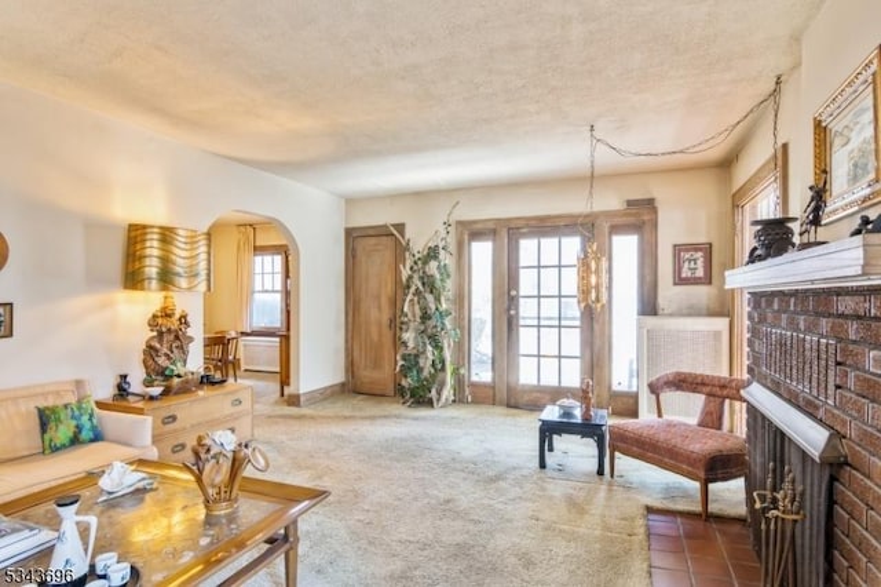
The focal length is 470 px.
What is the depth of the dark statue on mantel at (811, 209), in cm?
192.9
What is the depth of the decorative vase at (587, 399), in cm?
349.2
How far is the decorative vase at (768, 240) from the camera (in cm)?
210.4
